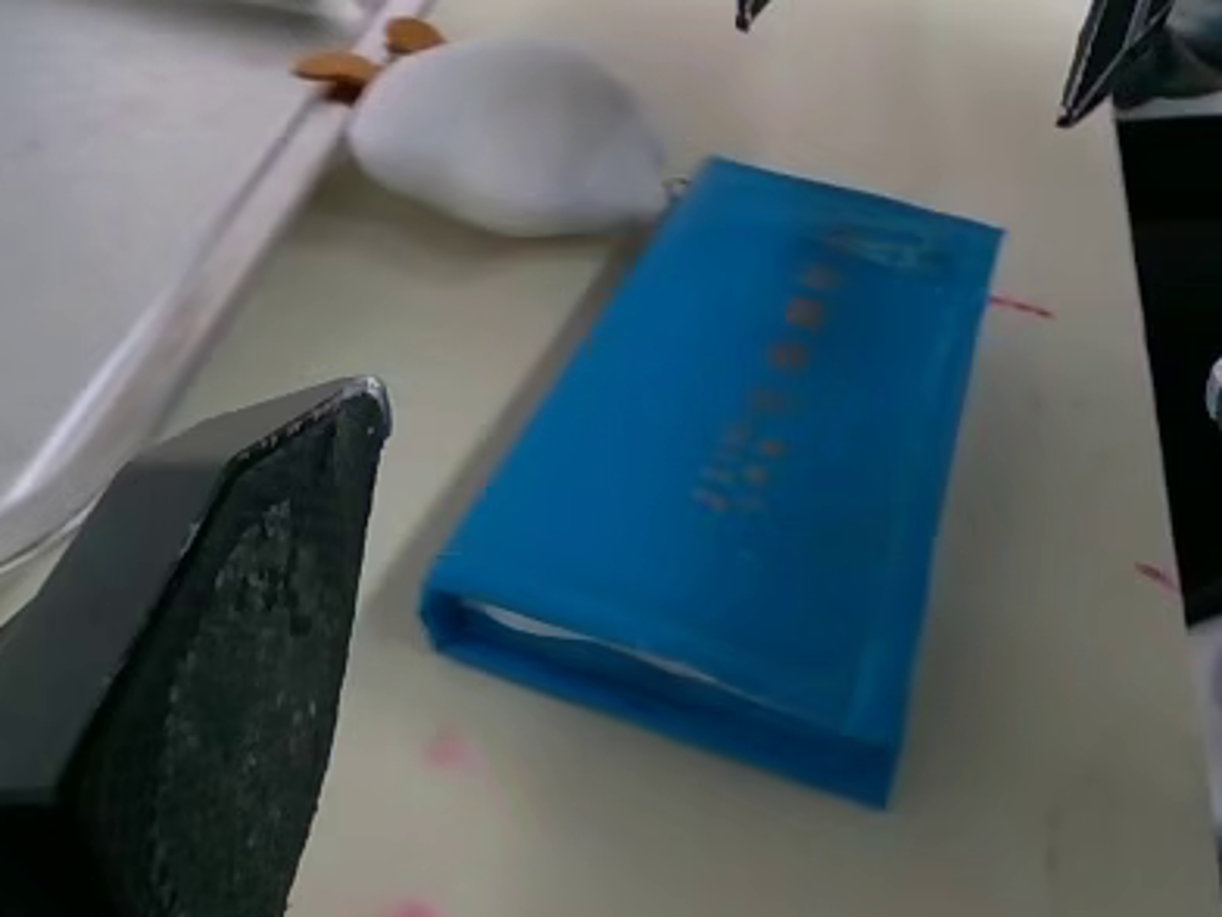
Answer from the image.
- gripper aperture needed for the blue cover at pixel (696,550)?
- My estimate is 8.1 centimetres.
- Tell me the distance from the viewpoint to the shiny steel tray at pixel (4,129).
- It's 33.2 centimetres away.
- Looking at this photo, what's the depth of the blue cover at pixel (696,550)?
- The blue cover at pixel (696,550) sits about 22.1 centimetres away.
